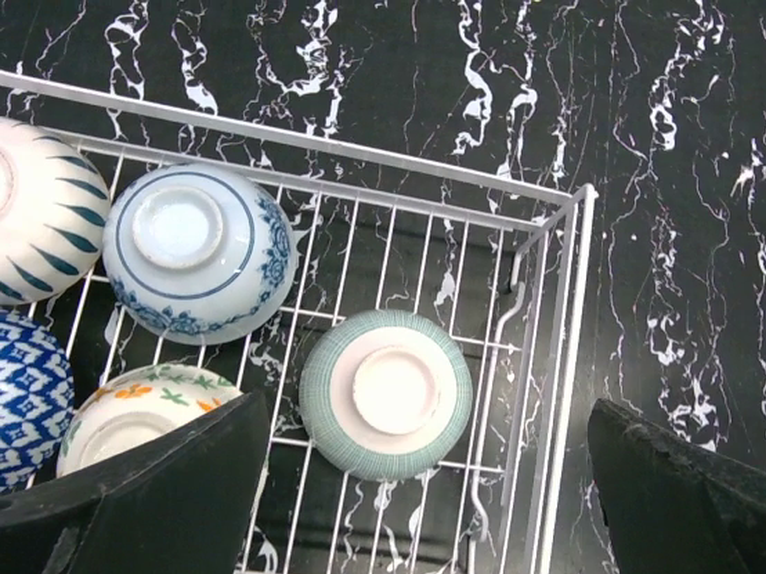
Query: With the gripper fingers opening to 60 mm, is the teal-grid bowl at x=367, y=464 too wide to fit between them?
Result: Yes.
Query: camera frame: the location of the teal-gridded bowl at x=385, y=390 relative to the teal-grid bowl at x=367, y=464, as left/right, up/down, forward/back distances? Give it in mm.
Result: Right 12 mm, up 44 mm and back 14 mm.
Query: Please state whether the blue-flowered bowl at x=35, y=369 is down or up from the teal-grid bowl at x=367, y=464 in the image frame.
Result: Up.
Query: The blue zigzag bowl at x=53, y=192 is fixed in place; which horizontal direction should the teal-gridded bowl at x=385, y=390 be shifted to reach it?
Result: Left.
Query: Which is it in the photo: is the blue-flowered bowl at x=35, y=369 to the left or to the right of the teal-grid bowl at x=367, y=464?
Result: Left.
